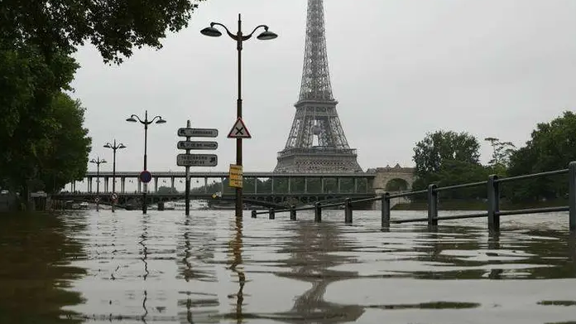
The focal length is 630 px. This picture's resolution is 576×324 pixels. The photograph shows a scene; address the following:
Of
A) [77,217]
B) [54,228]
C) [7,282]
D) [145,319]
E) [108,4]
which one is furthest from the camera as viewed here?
[77,217]

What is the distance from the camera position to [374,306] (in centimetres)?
239

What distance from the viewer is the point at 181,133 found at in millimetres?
23931

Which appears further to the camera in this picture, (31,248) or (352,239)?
(352,239)

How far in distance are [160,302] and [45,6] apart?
52.7 ft

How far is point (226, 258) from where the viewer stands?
4.58m

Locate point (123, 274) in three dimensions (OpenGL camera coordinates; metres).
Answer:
(-0.89, -0.61, -3.38)

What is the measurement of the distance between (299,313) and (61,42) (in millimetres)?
17536

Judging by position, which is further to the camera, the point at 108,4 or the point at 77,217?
the point at 77,217

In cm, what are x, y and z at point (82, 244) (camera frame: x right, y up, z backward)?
(-200, -81, -603)

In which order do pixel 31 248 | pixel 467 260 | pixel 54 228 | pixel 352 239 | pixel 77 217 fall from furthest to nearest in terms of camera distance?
1. pixel 77 217
2. pixel 54 228
3. pixel 352 239
4. pixel 31 248
5. pixel 467 260

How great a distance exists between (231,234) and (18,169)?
39.7 m

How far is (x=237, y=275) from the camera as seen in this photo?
341 centimetres

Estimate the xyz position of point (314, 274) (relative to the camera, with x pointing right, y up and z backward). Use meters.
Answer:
(0.14, -0.61, -3.44)

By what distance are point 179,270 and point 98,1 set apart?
48.8 feet

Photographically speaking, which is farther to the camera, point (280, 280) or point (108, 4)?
point (108, 4)

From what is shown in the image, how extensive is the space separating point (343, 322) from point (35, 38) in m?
17.7

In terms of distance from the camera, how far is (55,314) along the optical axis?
6.90ft

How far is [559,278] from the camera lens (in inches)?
129

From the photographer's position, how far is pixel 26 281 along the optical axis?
3.02 meters

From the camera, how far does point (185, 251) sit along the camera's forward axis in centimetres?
521

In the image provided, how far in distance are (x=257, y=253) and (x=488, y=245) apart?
243cm

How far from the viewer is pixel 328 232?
951 cm
